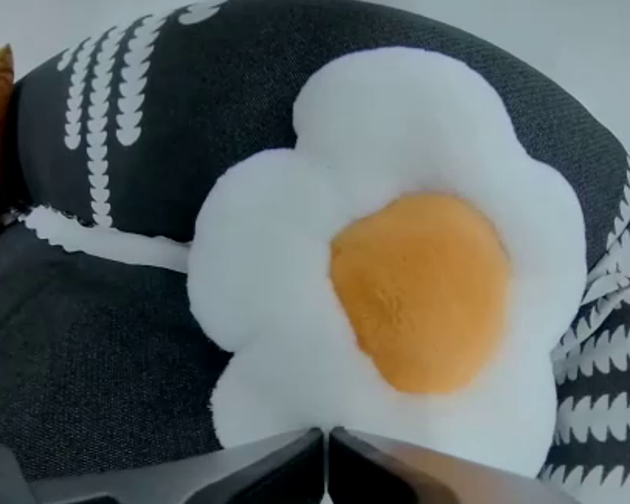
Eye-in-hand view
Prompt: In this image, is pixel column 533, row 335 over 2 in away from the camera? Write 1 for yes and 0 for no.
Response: 1

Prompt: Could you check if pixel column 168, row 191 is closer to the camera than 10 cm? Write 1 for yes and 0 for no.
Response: 0

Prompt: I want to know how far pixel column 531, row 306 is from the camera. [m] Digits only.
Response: 0.114

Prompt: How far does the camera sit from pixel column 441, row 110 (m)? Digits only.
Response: 0.122

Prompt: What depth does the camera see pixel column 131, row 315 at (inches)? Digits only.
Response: 7.3

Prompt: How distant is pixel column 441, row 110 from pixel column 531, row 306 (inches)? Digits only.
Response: 5.2

